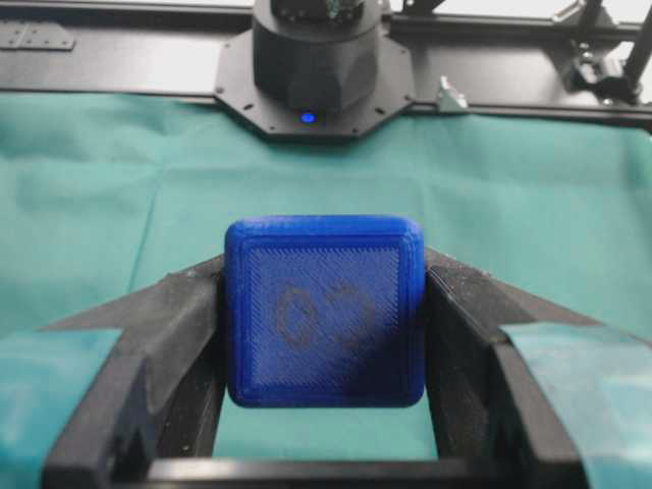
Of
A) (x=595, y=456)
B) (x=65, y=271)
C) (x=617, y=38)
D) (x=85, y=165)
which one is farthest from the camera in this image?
(x=617, y=38)

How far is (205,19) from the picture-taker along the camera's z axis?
0.75 meters

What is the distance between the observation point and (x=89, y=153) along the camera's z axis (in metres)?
0.60

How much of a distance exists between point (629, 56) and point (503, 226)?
0.940 ft

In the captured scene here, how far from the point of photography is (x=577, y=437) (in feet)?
0.29

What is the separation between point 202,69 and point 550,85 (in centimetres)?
37.3

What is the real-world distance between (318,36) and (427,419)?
1.106 feet

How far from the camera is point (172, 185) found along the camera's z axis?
22.71 inches

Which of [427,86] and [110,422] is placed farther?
[427,86]

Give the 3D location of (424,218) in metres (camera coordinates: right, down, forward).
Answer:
(0.095, -0.019, 0.560)

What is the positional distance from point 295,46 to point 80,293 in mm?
279

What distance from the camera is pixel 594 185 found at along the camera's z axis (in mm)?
592

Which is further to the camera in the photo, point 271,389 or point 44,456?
point 271,389

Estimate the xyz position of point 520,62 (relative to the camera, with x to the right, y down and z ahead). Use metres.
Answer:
(0.227, -0.197, 0.716)

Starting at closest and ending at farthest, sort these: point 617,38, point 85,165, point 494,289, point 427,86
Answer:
point 494,289 < point 85,165 < point 427,86 < point 617,38

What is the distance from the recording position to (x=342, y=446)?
0.43m

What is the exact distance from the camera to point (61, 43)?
0.72m

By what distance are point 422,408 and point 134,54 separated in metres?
0.49

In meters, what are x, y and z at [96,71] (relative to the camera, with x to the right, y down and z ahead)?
(-0.232, -0.179, 0.688)

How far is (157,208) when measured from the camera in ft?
1.83

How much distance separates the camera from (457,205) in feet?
1.88

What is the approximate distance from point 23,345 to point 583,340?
0.273 feet

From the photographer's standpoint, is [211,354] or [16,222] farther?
[16,222]
